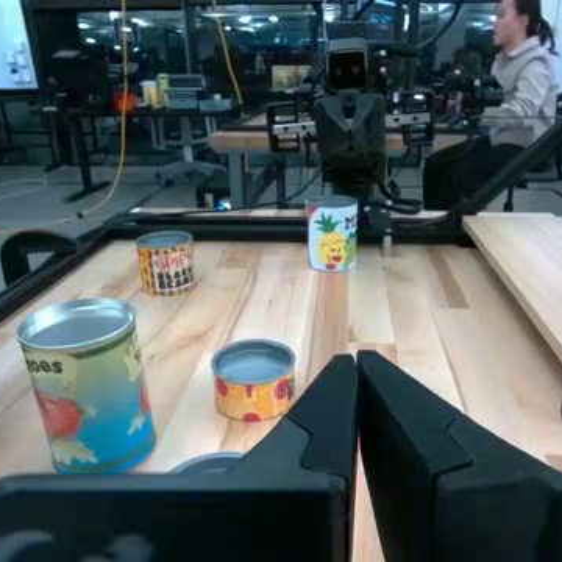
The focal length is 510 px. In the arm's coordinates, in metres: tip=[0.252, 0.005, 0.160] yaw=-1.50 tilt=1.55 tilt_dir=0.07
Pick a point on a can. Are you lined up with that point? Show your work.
Can: at (77, 336)
Where the gripper would land, going straight down: below the image
Offset right in the image ≈ -0.146 m
Offset up in the image ≈ 0.172 m
Image right, in the arm's axes = (cos(yaw), sin(yaw)) = (cos(-1.50), sin(-1.50)) = (0.071, -0.997)
Image up, in the arm's axes = (-sin(yaw), cos(yaw)) = (0.997, 0.071)
Move = offset right × image right + offset up × image up = -0.146 × (0.071, -0.997) + 0.172 × (0.997, 0.071) = (0.161, 0.158) m
Goal = tip + move = (0.252, 0.005) + (0.161, 0.158) = (0.413, 0.163) m
Distance to move = √(0.161² + 0.158²) = 0.226 m
Lined up (within 0.02 m)? 0.226 ≥ 0.02, so no
